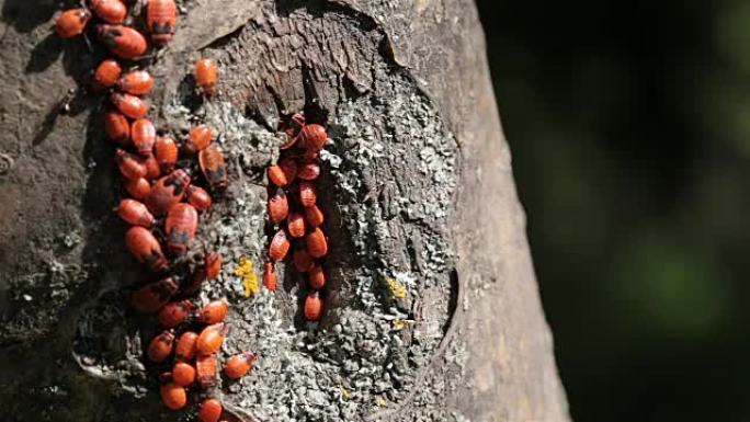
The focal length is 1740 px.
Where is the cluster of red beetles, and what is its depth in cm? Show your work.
Position in the image: (298, 209)
Edges: (296, 115), (305, 317)
Size in the image = √((305 - 296)² + (317 - 115)²) = 202 px
True size ≈ 3.7 cm
Distance = focal length × true size / size in the image = 1740 × 3.7 / 202 = 31.9 cm
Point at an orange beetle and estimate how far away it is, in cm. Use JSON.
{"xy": [122, 41], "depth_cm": 28.3}
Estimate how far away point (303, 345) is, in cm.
32.9
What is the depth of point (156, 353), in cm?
29.9
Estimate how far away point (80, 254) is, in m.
0.290
